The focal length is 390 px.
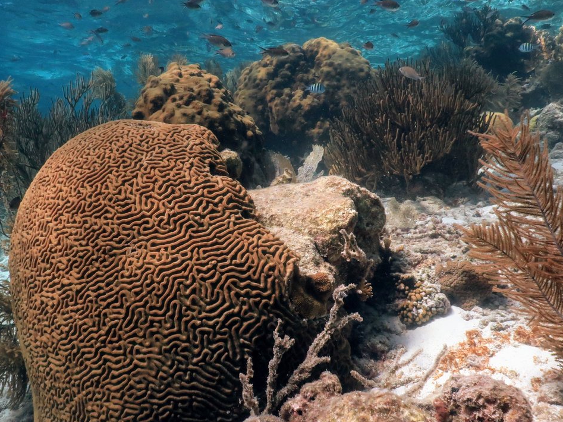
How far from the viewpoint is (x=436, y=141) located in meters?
7.29

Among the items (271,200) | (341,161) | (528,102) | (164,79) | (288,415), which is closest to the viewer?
(288,415)

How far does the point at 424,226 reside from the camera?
627 cm

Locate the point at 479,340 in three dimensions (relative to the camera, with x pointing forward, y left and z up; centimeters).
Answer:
(390, -184, -123)

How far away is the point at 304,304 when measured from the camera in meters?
3.53

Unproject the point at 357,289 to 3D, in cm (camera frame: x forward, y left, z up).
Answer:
(411, -75, -81)

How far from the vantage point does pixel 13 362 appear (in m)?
4.86

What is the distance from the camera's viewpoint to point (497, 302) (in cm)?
454

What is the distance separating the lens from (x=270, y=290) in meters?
3.42

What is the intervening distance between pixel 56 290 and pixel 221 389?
1865 mm

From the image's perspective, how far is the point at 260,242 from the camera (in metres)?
3.70

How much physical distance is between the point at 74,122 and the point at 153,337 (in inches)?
265

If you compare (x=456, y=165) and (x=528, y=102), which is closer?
(x=456, y=165)

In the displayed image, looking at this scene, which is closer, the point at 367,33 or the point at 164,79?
the point at 164,79

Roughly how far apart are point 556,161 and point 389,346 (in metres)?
6.72

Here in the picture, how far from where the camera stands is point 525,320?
404 cm

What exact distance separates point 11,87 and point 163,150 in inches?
145

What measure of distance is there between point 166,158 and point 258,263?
172cm

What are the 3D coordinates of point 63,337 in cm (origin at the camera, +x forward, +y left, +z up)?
(345, 203, -118)

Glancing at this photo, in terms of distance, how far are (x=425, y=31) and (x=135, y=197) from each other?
3677cm

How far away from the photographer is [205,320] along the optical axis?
3291 millimetres

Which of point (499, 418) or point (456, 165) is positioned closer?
point (499, 418)

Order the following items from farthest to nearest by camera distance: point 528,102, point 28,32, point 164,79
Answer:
point 28,32 > point 528,102 > point 164,79
